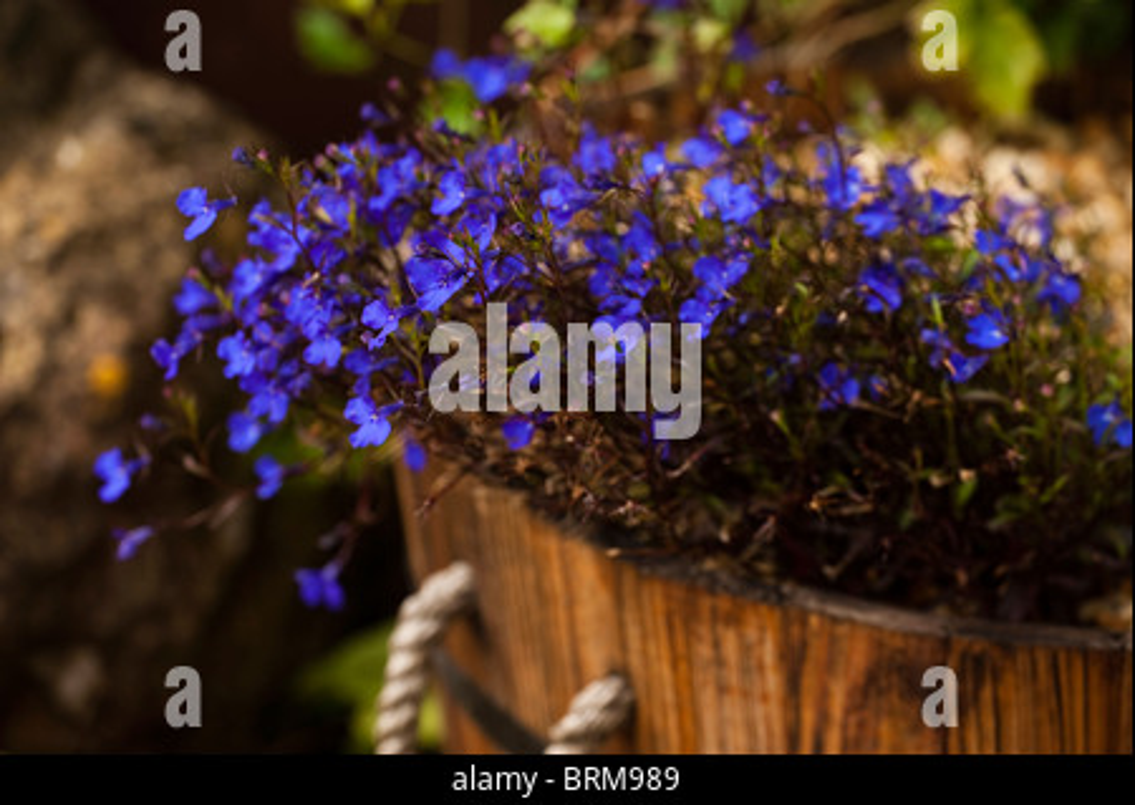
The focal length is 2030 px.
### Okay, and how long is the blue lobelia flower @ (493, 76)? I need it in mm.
18 millimeters

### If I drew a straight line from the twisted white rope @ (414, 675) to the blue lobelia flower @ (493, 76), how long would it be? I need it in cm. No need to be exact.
17 centimeters

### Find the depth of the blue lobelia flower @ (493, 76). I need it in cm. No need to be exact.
56 centimeters

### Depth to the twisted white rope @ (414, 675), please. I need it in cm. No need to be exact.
55 centimeters

